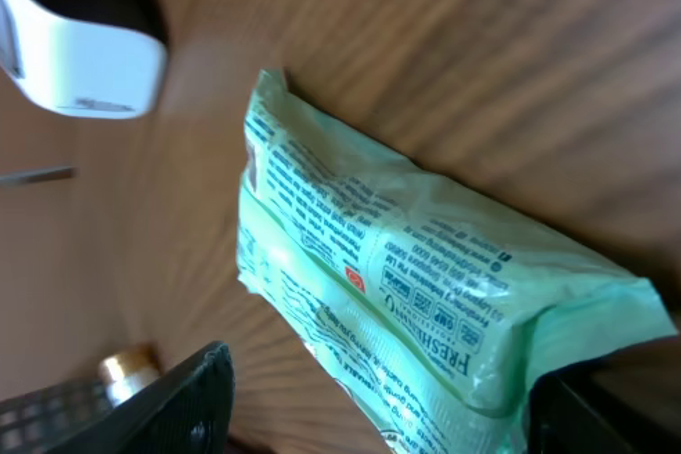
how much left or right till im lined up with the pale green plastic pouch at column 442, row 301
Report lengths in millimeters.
The sideways correction needed to align the end effector with the pale green plastic pouch at column 442, row 301 is 13 mm right.
